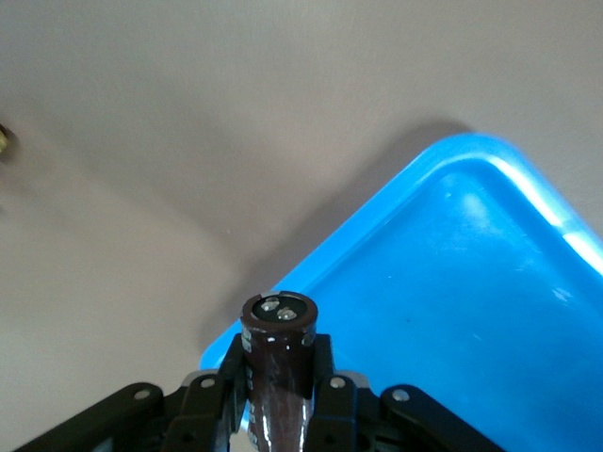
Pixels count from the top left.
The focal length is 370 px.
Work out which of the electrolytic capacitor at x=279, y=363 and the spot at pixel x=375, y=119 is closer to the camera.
the electrolytic capacitor at x=279, y=363
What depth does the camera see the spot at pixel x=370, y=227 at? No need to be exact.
21 cm or so.
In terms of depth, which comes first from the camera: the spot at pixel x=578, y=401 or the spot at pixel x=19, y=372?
the spot at pixel x=578, y=401
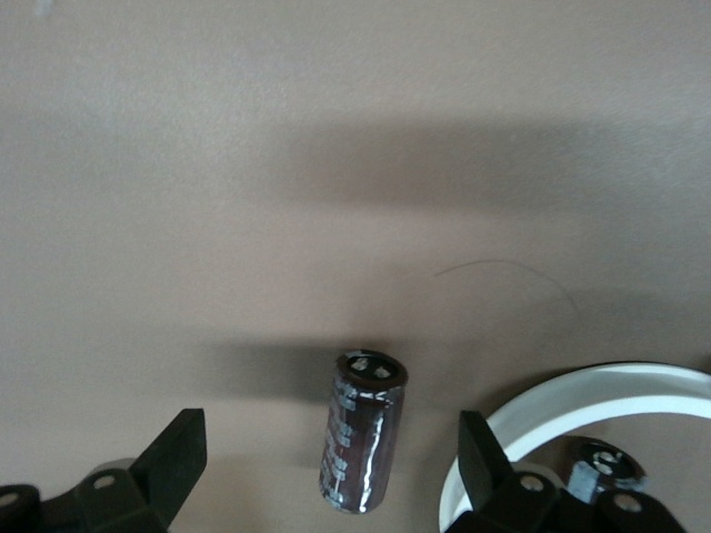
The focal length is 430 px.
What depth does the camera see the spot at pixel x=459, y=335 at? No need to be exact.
18 cm or so.
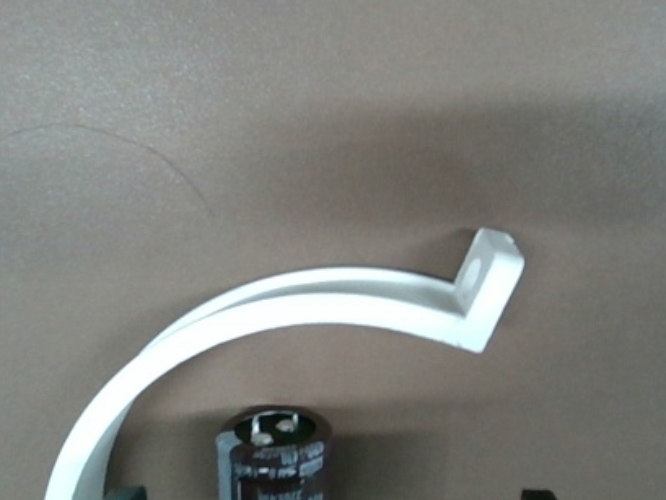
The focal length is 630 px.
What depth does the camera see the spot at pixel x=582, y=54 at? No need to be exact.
16 cm or so.
